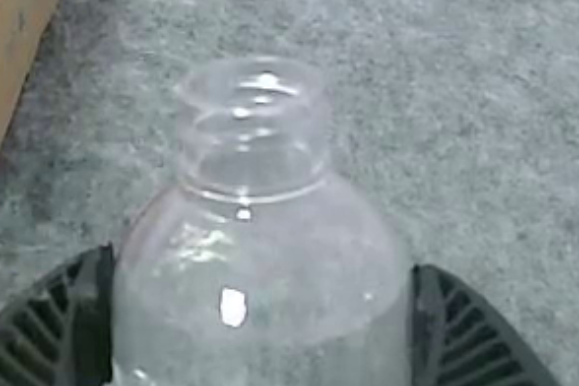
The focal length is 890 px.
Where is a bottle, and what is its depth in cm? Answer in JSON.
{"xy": [264, 280], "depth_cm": 12.6}
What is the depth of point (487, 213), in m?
0.267
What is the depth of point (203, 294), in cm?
12.6
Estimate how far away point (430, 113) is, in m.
0.289
